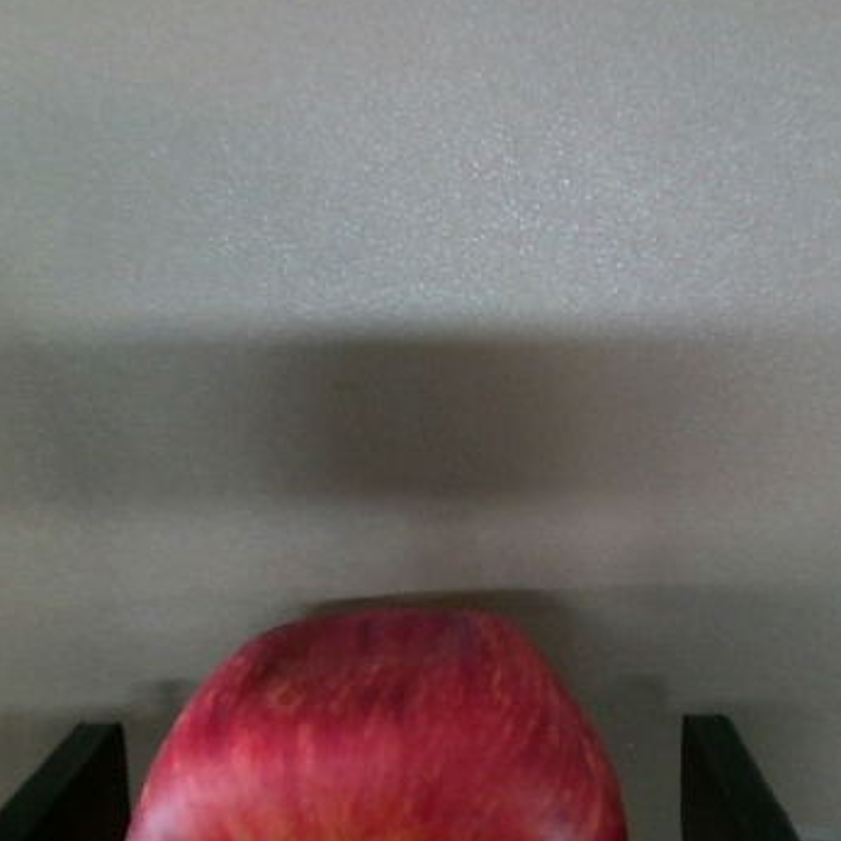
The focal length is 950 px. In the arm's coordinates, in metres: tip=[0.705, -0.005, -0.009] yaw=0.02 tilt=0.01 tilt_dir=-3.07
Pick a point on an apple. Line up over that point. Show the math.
Apple: at (382, 786)
Spot straight below the gripper: (410, 741)
Offset right in the image ≈ 0.001 m
Offset up in the image ≈ 0.022 m (measured parallel to the ground, though from here the point appears below the landing spot)
Image right, in the arm's axes = (cos(yaw), sin(yaw)) = (cos(0.02), sin(0.02)) = (1.000, 0.020)
Image up, in the arm's axes = (-sin(yaw), cos(yaw)) = (-0.020, 1.000)
Move = offset right × image right + offset up × image up = 0.001 × (1.000, 0.020) + 0.022 × (-0.020, 1.000) = (0.001, 0.022) m
Target = tip + move = (0.705, -0.005) + (0.001, 0.022) = (0.706, 0.017) m
Length of the move = √(0.001² + 0.022²) = 0.022 m
Lined up already (within 0.02 m)? 0.022 ≥ 0.02, so no
